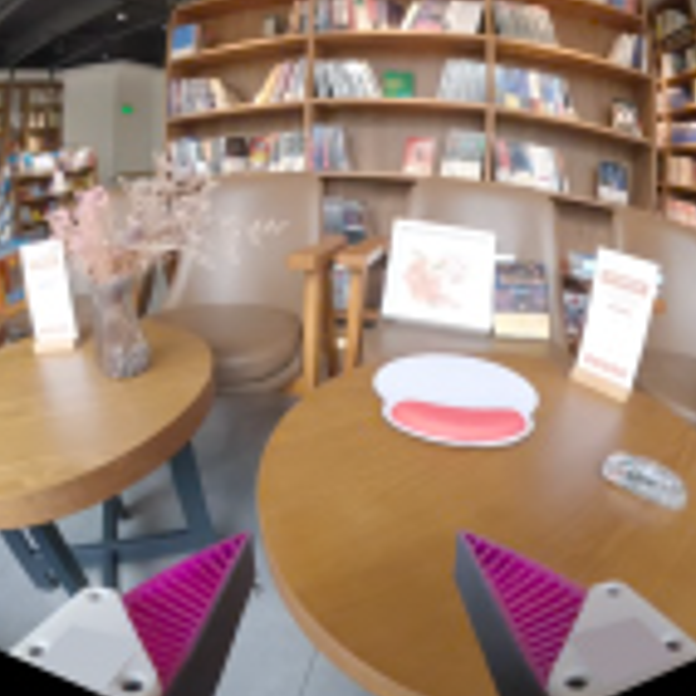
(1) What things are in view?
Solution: There are two wooden tables, chairs, bookshelves, a vase of dried flowers, white sign cards, a white oval item with a pink part, and a shiny clear or silvery oval object.
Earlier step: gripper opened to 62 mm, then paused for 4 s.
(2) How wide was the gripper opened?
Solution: 62 mm
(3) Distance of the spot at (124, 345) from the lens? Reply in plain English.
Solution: Estimated at 59.5 centimetres.
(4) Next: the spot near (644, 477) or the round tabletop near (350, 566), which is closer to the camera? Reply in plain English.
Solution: the round tabletop
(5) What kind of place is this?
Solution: A bookshop or library seating area
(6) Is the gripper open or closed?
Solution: It is open
